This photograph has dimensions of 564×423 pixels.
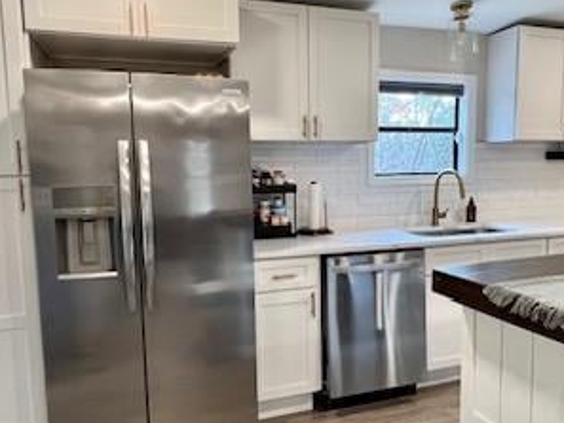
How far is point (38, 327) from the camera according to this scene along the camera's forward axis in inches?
91.8

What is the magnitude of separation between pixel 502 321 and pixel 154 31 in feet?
6.46

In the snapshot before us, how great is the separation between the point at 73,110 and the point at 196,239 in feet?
2.50

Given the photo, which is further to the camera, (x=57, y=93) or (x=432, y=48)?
(x=432, y=48)

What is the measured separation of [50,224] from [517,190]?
3.36 meters

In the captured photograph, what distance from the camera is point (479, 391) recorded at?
1.55 meters

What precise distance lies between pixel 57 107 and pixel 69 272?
2.34 ft

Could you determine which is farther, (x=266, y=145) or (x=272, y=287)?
(x=266, y=145)

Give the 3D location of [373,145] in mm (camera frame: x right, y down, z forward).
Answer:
(648, -462, 3544)

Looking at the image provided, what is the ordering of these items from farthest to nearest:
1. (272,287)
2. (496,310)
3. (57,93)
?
(272,287) → (57,93) → (496,310)

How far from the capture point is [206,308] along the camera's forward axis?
7.91 ft

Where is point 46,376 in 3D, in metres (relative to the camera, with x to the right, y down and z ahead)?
(-1.03, 0.73, 2.25)

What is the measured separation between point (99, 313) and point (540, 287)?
1781 millimetres

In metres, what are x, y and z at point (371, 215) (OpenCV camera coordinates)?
(0.64, 0.03, 3.57)

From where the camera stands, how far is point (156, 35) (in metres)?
2.43

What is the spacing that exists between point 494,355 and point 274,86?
2.02m

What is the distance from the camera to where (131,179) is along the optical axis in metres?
2.23

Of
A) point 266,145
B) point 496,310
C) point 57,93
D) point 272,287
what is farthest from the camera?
point 266,145

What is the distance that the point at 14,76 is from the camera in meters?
2.26

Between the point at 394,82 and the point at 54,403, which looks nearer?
the point at 54,403

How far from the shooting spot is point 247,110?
2.40 m

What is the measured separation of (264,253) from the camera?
8.87 feet

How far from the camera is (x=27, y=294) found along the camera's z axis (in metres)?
2.32
